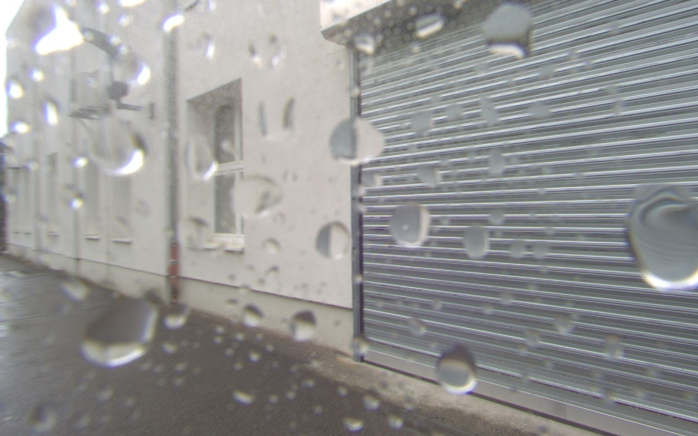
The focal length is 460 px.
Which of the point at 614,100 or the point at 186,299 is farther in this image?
the point at 186,299

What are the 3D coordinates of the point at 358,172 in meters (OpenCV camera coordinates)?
(0.10, -0.45, 4.72)

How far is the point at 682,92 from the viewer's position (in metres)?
2.69

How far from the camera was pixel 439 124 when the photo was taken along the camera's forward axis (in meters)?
3.97

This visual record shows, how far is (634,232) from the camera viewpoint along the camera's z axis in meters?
2.86

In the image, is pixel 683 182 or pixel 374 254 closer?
pixel 683 182

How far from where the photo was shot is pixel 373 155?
454 cm

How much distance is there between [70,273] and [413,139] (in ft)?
37.4

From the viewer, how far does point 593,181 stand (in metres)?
3.05

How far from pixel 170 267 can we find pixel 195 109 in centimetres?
258

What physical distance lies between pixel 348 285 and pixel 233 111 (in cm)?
442

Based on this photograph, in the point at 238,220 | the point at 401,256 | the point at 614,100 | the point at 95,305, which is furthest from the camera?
the point at 95,305

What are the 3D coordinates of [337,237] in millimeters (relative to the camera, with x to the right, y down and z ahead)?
(-119, 204, 4995)

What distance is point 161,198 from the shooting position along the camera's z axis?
8.12 meters

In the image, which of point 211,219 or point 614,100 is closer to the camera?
point 614,100

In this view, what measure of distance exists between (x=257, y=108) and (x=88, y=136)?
23.7 feet

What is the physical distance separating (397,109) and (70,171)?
36.1ft

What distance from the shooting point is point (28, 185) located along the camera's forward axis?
17.2 metres

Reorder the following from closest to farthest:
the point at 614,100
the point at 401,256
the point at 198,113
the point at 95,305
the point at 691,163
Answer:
the point at 691,163 < the point at 614,100 < the point at 401,256 < the point at 198,113 < the point at 95,305

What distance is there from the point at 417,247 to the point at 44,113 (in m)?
15.1

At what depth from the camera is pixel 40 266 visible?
14.4 metres

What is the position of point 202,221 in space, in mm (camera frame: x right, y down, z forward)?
(-2452, 46, 7835)

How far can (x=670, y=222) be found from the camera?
274cm
